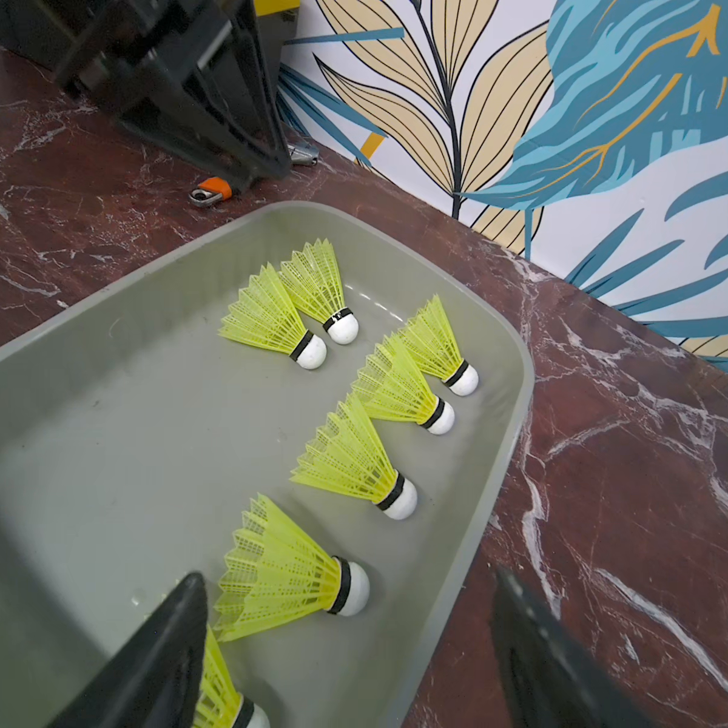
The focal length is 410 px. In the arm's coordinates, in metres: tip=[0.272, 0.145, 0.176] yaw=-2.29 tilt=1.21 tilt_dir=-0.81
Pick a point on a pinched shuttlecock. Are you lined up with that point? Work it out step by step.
Pinched shuttlecock: at (283, 580)
Spot straight below the gripper: (272, 681)
Gap right in the picture ≈ -0.006 m (as if seen from straight overhead; perspective puts the point's pixel right of the landing spot)
Gap up in the picture ≈ 0.032 m
Picture right, in the arm's axes = (cos(yaw), sin(yaw)) = (cos(-2.29), sin(-2.29)) = (-0.659, -0.752)
Picture up, in the arm's axes = (-sin(yaw), cos(yaw)) = (0.752, -0.659)
Move = gap right × picture right + gap up × picture up = -0.006 × (-0.659, -0.752) + 0.032 × (0.752, -0.659) = (0.028, -0.017) m
Target = tip + move = (0.272, 0.145) + (0.028, -0.017) = (0.300, 0.128) m
Length of the move = √(0.028² + (-0.017)²) = 0.033 m
Lined up (within 0.02 m)? 0.033 ≥ 0.02, so no
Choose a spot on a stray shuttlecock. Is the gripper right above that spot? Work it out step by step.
Stray shuttlecock: at (343, 463)
Spot straight below the gripper: (272, 681)
Gap right in the picture ≈ 0.024 m
Gap up in the picture ≈ 0.095 m
Picture right, in the arm's axes = (cos(yaw), sin(yaw)) = (cos(-2.29), sin(-2.29)) = (-0.659, -0.752)
Picture up, in the arm's axes = (-sin(yaw), cos(yaw)) = (0.752, -0.659)
Move = gap right × picture right + gap up × picture up = 0.024 × (-0.659, -0.752) + 0.095 × (0.752, -0.659) = (0.056, -0.081) m
Target = tip + move = (0.272, 0.145) + (0.056, -0.081) = (0.328, 0.064) m
Length of the move = √(0.056² + (-0.081)²) = 0.098 m
Lined up (within 0.02 m)? 0.098 ≥ 0.02, so no
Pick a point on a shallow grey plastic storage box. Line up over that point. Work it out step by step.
Shallow grey plastic storage box: at (64, 478)
Spot straight below the gripper: (272, 681)
Gap right in the picture ≈ -0.135 m
Gap up in the picture ≈ 0.085 m
Picture right, in the arm's axes = (cos(yaw), sin(yaw)) = (cos(-2.29), sin(-2.29)) = (-0.659, -0.752)
Picture up, in the arm's axes = (-sin(yaw), cos(yaw)) = (0.752, -0.659)
Move = gap right × picture right + gap up × picture up = -0.135 × (-0.659, -0.752) + 0.085 × (0.752, -0.659) = (0.153, 0.046) m
Target = tip + move = (0.272, 0.145) + (0.153, 0.046) = (0.425, 0.191) m
Length of the move = √(0.153² + 0.046²) = 0.160 m
Lined up already (within 0.02 m)? 0.160 ≥ 0.02, so no
